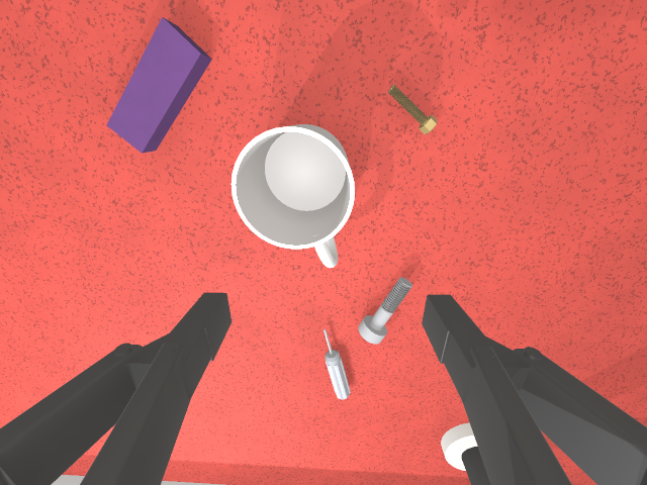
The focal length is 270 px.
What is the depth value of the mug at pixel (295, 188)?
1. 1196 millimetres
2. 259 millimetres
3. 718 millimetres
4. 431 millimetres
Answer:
2.
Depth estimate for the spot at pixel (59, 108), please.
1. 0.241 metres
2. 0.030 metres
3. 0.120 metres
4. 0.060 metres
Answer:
1.
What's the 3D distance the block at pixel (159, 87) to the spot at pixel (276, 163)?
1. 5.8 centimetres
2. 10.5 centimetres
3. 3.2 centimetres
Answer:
2.
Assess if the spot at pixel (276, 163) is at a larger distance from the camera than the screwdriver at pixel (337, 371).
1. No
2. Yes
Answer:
1.
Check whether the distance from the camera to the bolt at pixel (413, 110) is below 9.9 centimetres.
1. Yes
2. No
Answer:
2.
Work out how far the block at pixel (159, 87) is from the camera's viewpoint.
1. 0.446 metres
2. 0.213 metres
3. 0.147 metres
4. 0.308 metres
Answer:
2.
